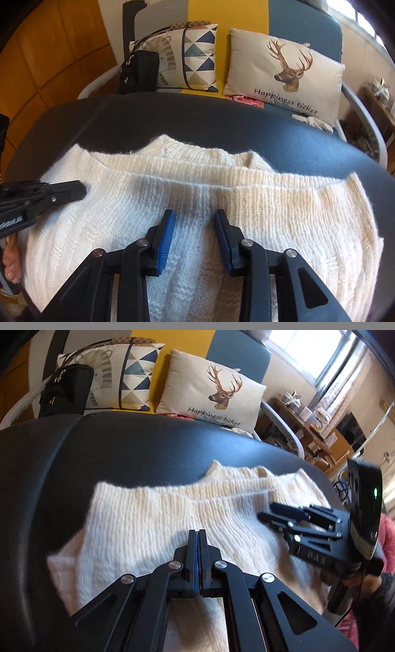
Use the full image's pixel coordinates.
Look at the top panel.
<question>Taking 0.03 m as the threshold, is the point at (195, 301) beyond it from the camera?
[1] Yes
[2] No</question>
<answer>1</answer>
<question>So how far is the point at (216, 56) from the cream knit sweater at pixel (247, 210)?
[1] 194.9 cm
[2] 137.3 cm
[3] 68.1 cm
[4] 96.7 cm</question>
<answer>3</answer>
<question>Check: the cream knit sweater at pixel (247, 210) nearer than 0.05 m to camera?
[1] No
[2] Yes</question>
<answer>1</answer>
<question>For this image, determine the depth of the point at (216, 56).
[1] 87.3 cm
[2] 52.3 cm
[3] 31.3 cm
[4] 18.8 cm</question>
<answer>2</answer>
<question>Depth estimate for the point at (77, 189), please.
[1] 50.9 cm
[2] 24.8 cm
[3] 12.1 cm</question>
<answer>3</answer>
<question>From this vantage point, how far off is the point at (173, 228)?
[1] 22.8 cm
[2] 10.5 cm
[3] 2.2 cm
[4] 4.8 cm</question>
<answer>2</answer>
